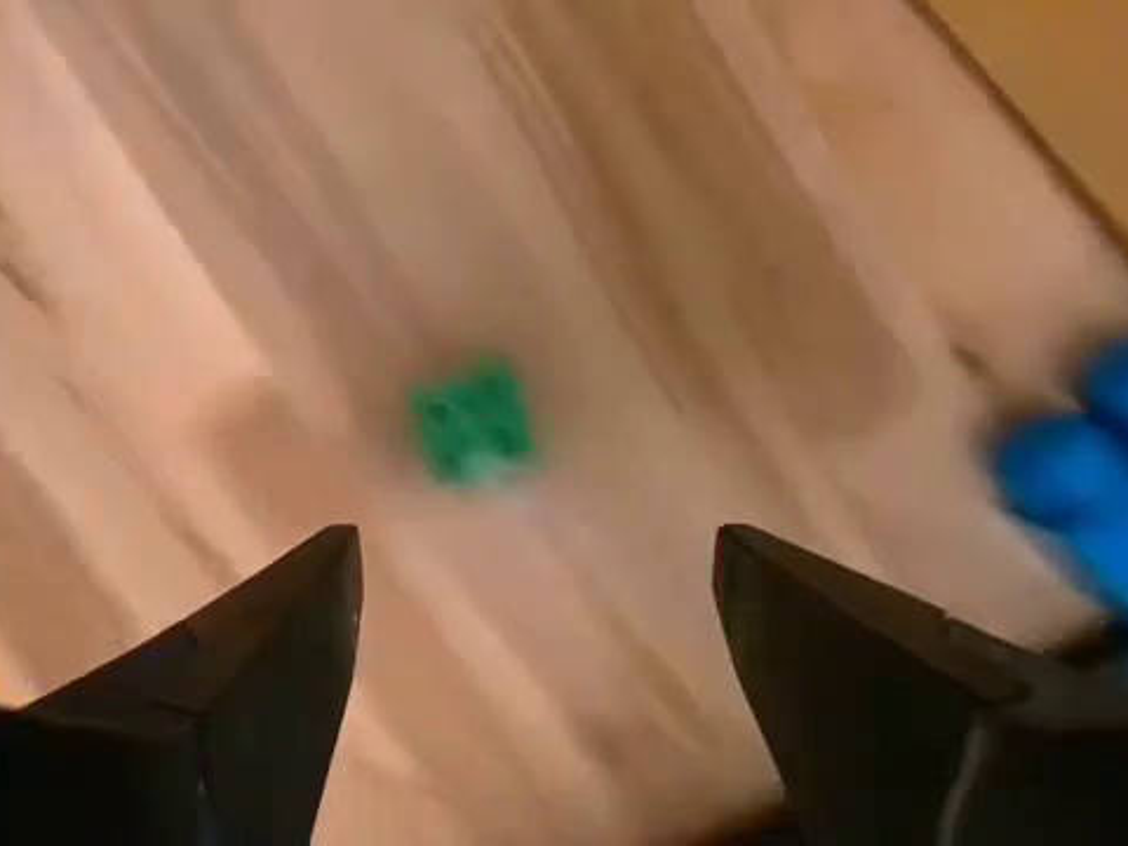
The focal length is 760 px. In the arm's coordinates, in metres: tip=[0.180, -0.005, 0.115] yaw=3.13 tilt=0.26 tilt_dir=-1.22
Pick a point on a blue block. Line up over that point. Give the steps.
Blue block: pixel (1119, 471)
Spot straight below the gripper: (549, 437)
Gap right in the image ≈ 0.148 m
Gap up in the image ≈ -0.002 m
Image right, in the arm's axes = (cos(yaw), sin(yaw)) = (cos(3.13), sin(3.13)) = (-1.000, 0.012)
Image up, in the arm's axes = (-sin(yaw), cos(yaw)) = (-0.012, -1.000)
Move = gap right × image right + gap up × image up = 0.148 × (-1.000, 0.012) + (-0.002) × (-0.012, -1.000) = (-0.148, 0.004) m
Goal = tip + move = (0.180, -0.005) + (-0.148, 0.004) = (0.032, -0.001) m
Distance to move = √((-0.148)² + 0.004²) = 0.148 m
Lined up to begin with (within 0.02 m)? 0.148 ≥ 0.02, so no
